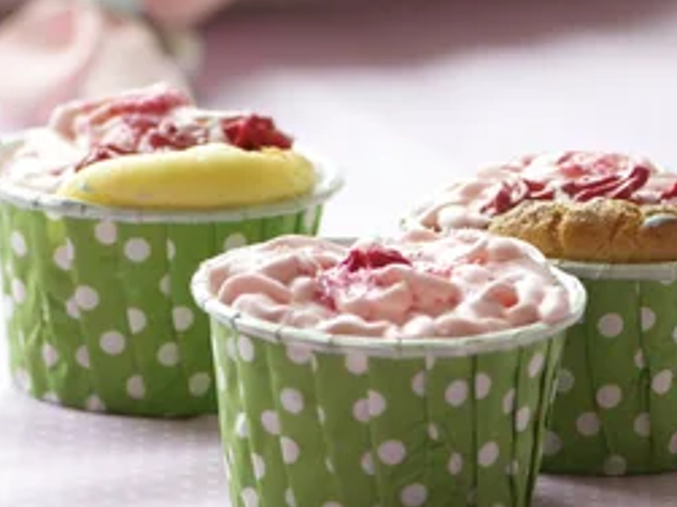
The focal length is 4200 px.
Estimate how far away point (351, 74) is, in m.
1.026
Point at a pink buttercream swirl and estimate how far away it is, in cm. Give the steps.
Pixel: (392, 284)
Opposite edges: (209, 281), (567, 292)
Size in the image = sqrt((567 - 209)^2 + (292 - 281)^2) = 358 px
Physical size: about 6.1 cm
Distance = focal length * physical size / size in the image = 4200 * 6.1 / 358 = 71.6 cm
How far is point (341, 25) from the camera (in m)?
1.077
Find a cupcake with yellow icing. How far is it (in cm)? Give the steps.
Pixel: (136, 241)
Opposite edges: (25, 389), (230, 111)
Size in the image = sqrt((230 - 25)^2 + (389 - 111)^2) = 345 px
Physical size: about 6.3 cm
Distance = focal length * physical size / size in the image = 4200 * 6.3 / 345 = 76.7 cm
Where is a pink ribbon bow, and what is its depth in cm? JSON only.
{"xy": [109, 6], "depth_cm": 100.8}
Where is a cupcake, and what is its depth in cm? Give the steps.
Pixel: (387, 386)
Opposite edges: (219, 403), (556, 370)
Size in the image = sqrt((556 - 219)^2 + (403 - 370)^2) = 339 px
Physical size: about 5.7 cm
Distance = focal length * physical size / size in the image = 4200 * 5.7 / 339 = 70.6 cm
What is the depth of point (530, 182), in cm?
75.9
